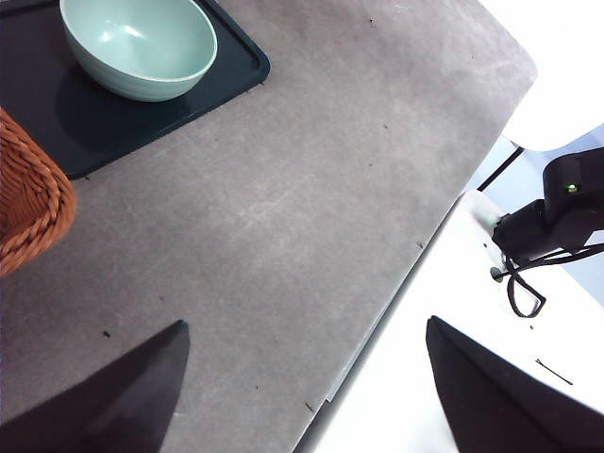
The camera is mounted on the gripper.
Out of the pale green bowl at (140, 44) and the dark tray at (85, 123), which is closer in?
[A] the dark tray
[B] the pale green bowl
[A]
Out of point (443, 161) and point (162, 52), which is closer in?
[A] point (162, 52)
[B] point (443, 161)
[A]
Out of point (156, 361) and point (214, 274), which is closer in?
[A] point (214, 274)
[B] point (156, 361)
[B]
